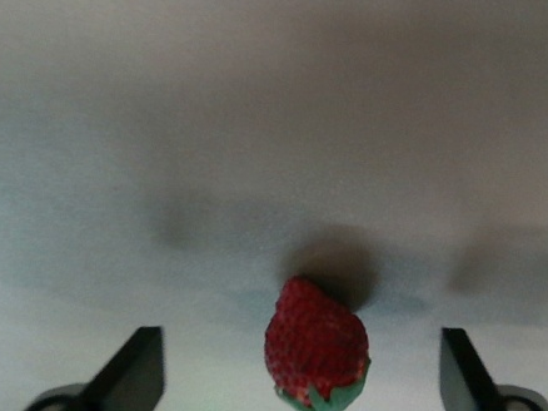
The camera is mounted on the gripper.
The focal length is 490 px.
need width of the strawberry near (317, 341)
3.3 cm wide.
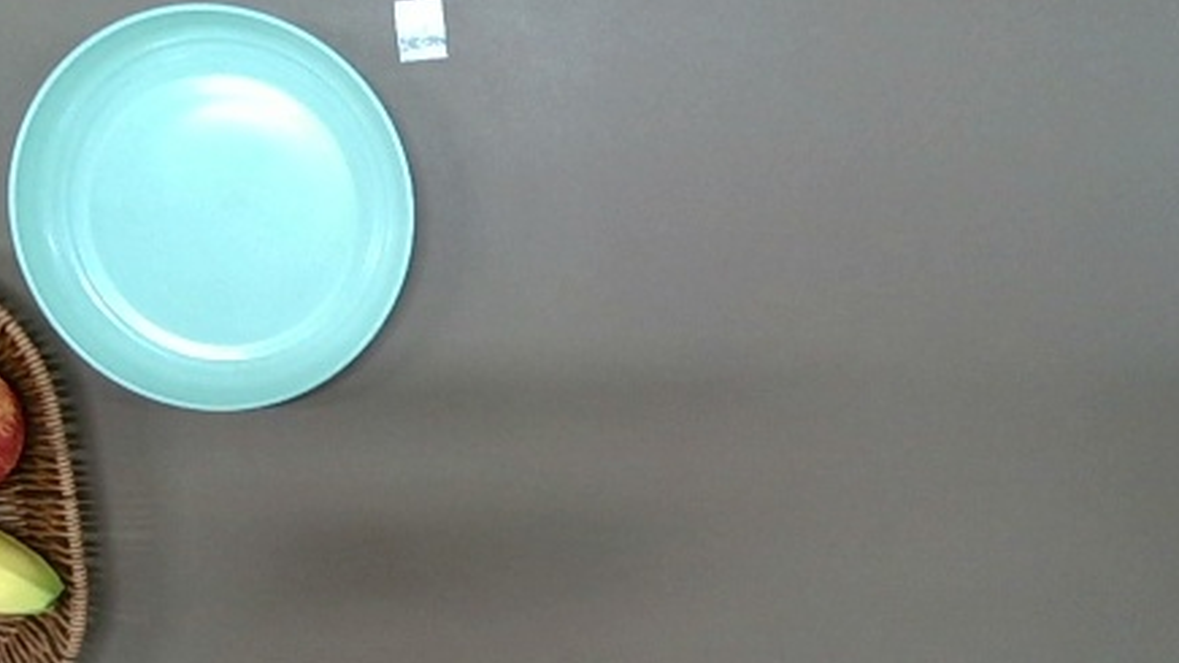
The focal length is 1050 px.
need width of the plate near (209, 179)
19.8 cm wide.
